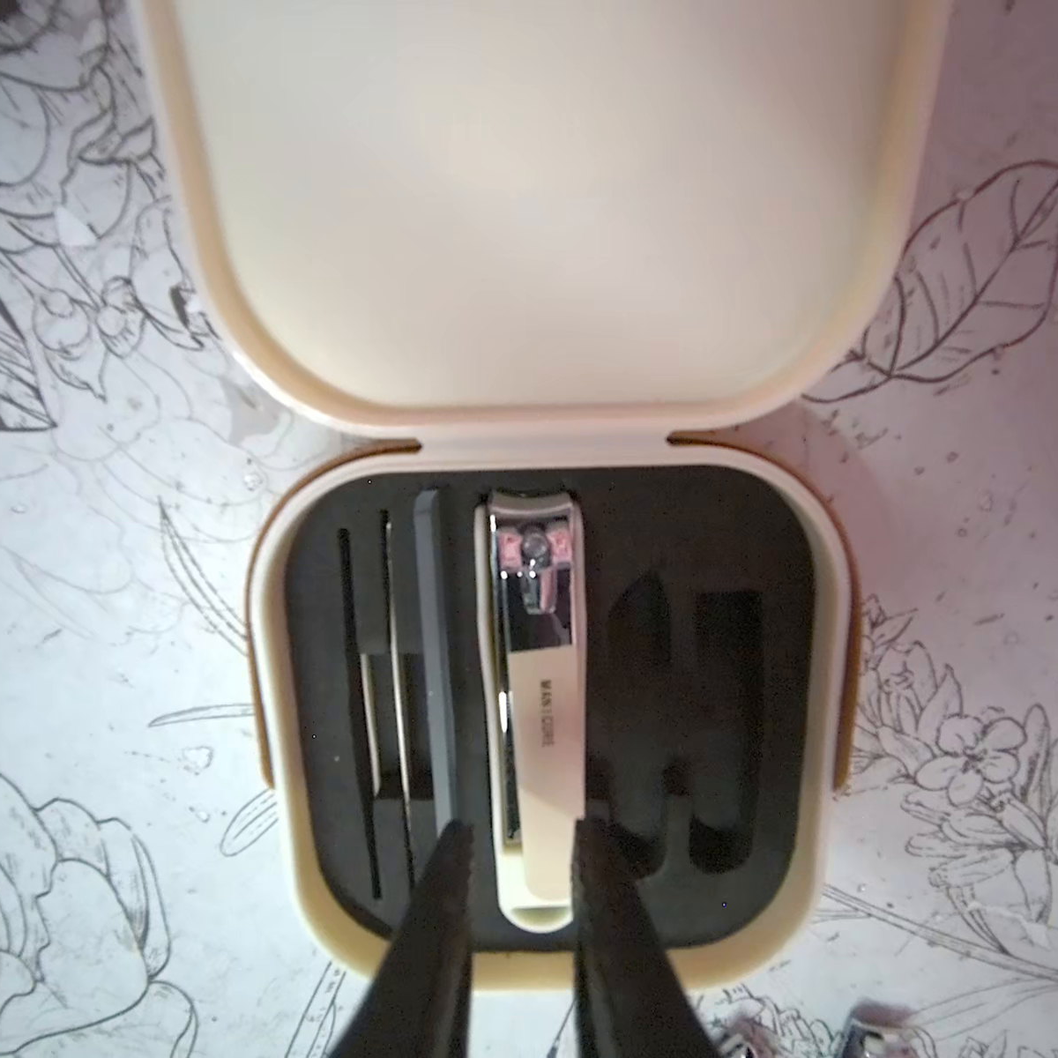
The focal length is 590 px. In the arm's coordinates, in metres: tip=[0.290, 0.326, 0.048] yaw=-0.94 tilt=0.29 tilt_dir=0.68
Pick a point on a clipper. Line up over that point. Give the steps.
Clipper: at (529, 676)
Where the gripper would land: (529, 781)
Error right in the picture ≈ 0.000 m
Error up in the picture ≈ 0.021 m
Picture right, in the arm's axes = (cos(yaw), sin(yaw)) = (cos(-0.94), sin(-0.94)) = (0.590, -0.808)
Picture up, in the arm's axes = (-sin(yaw), cos(yaw)) = (0.808, 0.590)
Move = error right × picture right + error up × picture up = 0.000 × (0.590, -0.808) + 0.021 × (0.808, 0.590) = (0.017, 0.012) m
Target = tip + move = (0.290, 0.326) + (0.017, 0.012) = (0.307, 0.338) m
Distance to move = √(0.017² + 0.012²) = 0.021 m
Lined up before moving (within 0.02 m)? 0.021 ≥ 0.02, so no
